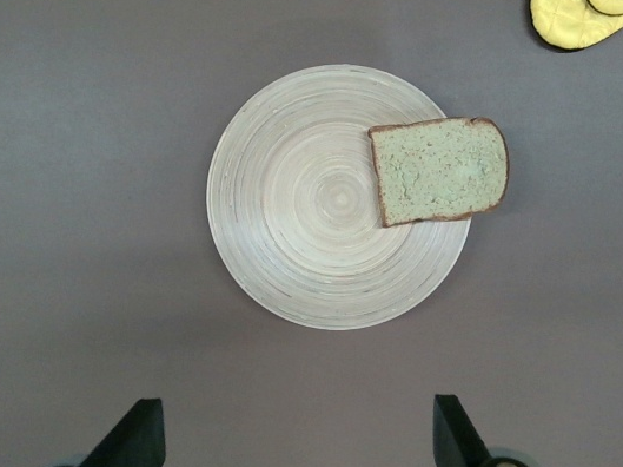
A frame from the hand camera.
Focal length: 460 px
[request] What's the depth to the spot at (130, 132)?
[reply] 558 millimetres.
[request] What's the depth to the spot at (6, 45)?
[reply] 551 millimetres.
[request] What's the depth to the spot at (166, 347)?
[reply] 593 millimetres.
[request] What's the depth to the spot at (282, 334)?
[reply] 584 millimetres.
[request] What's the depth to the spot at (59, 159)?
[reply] 567 millimetres.
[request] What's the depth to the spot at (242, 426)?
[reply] 601 millimetres.
